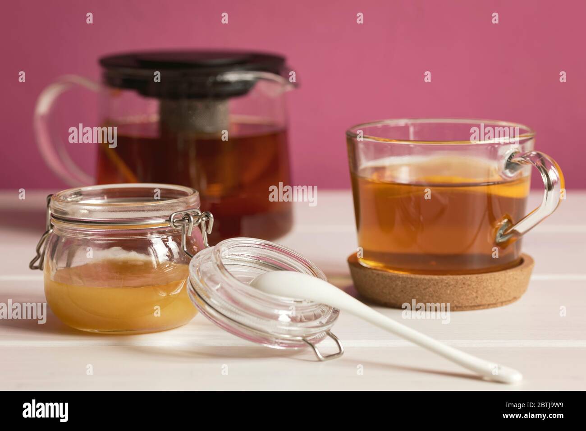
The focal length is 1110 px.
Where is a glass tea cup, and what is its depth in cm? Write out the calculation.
Location: (446, 194)
Edges: (353, 196), (562, 189)
Apparent size = sqrt((562 - 353)^2 + (196 - 189)^2) = 209 px
Physical size: about 11.0 cm
Distance = focal length * physical size / apparent size = 1110 * 11.0 / 209 = 58.4 cm
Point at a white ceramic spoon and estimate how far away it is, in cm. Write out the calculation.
Location: (379, 320)
Edges: (259, 275), (519, 378)
Apparent size = sqrt((519 - 259)^2 + (378 - 275)^2) = 280 px
Physical size: about 13.4 cm
Distance = focal length * physical size / apparent size = 1110 * 13.4 / 280 = 53.1 cm
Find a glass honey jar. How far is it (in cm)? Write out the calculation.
Location: (121, 255)
Edges: (45, 284), (212, 222)
Apparent size = sqrt((212 - 45)^2 + (284 - 222)^2) = 178 px
Physical size: about 8.8 cm
Distance = focal length * physical size / apparent size = 1110 * 8.8 / 178 = 54.9 cm
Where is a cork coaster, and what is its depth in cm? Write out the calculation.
Location: (443, 286)
Edges: (355, 286), (525, 287)
Apparent size = sqrt((525 - 355)^2 + (287 - 286)^2) = 170 px
Physical size: about 9.0 cm
Distance = focal length * physical size / apparent size = 1110 * 9.0 / 170 = 58.8 cm
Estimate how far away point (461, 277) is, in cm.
58.0
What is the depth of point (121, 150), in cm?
72.3
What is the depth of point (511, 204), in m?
0.59
